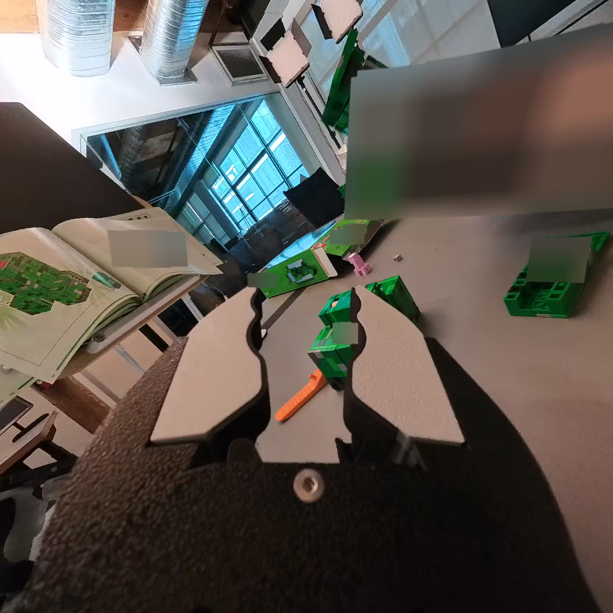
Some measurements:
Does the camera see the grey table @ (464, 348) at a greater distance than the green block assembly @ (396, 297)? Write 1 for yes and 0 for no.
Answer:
0
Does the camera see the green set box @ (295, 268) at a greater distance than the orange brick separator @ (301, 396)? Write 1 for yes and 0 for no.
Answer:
1
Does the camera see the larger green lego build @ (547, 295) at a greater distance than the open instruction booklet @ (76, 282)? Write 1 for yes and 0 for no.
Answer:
0
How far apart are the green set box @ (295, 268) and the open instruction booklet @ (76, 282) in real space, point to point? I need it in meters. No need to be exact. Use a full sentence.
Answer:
The estimated distance from the open instruction booklet @ (76, 282) to the green set box @ (295, 268) is 0.37 m.
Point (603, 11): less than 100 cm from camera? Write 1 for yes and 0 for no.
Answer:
0
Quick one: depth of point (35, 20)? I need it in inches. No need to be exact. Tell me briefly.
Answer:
The camera is separated from point (35, 20) by 82 in.
